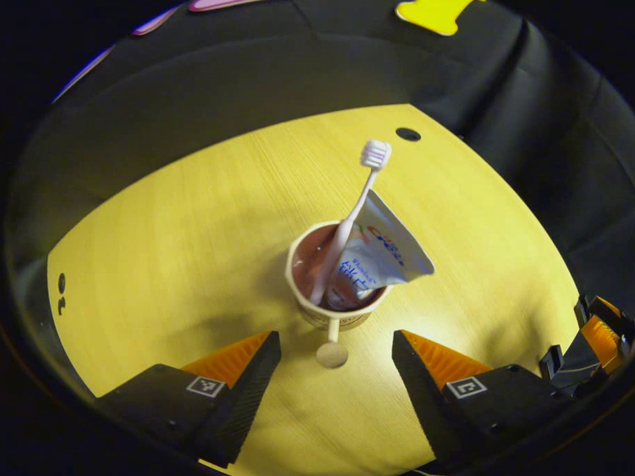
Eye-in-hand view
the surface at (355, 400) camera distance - 184 millimeters
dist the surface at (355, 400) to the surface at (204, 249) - 284 millimeters
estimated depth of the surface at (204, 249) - 270 millimeters
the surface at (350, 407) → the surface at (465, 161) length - 516 millimeters
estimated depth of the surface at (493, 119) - 393 millimeters
